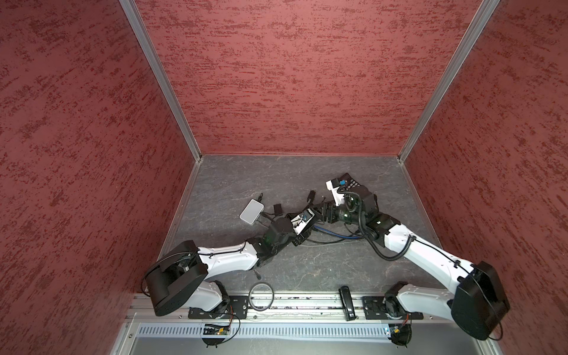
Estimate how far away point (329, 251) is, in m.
0.89
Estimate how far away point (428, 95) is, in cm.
98.9
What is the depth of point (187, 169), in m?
1.17
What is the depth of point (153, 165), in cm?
87.7
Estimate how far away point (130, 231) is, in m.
0.75
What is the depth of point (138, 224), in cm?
78.8
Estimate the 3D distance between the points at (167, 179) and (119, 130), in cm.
31.4
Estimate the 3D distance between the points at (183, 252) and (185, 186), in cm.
77.8
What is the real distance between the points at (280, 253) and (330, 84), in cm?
75.7
